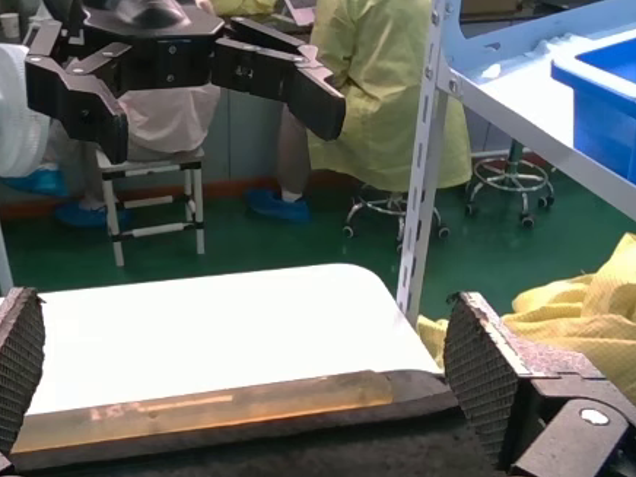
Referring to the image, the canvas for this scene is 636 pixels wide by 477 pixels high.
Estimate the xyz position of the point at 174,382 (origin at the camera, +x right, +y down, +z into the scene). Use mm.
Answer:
(-142, 143, 610)

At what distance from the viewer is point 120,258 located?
2.231m

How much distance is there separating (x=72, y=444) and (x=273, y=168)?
2.306m

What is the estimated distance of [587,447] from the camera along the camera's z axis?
10.0cm

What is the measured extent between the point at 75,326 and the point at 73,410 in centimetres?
15.4

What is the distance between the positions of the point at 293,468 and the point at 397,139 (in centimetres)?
180.5

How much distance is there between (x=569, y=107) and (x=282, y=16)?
90.87 inches

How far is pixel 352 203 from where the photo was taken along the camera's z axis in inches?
108.83

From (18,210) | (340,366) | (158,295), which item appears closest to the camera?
(340,366)

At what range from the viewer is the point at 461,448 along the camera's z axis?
562 mm

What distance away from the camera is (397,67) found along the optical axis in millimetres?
2195

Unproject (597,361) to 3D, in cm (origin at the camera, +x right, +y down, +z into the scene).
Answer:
(26.7, 12.1, 66.4)

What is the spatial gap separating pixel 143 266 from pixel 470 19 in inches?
71.63

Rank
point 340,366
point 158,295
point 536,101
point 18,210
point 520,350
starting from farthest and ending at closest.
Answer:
point 18,210
point 158,295
point 340,366
point 536,101
point 520,350

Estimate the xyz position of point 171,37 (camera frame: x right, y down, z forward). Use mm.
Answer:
(-76, -103, 324)

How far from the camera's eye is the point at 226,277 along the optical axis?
0.799 m

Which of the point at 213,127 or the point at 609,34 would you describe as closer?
the point at 609,34

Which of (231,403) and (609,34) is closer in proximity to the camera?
(231,403)

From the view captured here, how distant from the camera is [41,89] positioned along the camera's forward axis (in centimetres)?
28.4

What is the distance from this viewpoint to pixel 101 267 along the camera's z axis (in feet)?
7.311

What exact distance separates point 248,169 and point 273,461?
89.98 inches

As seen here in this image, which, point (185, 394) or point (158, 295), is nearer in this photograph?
point (185, 394)

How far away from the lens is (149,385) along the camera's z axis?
60.5 cm
